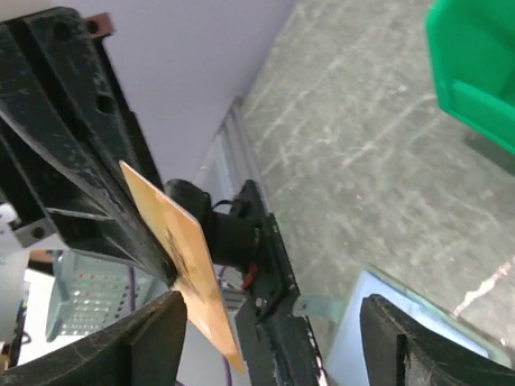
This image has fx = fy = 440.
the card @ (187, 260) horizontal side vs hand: Left.
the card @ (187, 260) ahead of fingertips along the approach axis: 13mm.
